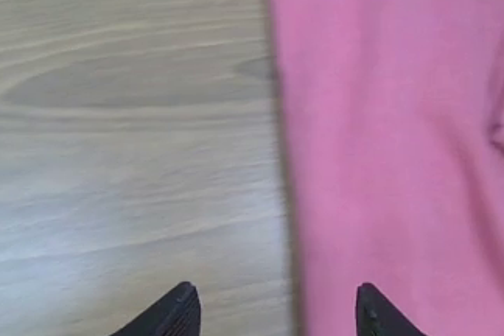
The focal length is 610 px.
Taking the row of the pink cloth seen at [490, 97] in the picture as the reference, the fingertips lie below it.
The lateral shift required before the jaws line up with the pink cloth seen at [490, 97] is 9.9 centimetres right.
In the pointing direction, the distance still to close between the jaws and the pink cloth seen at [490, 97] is 15.4 centimetres.
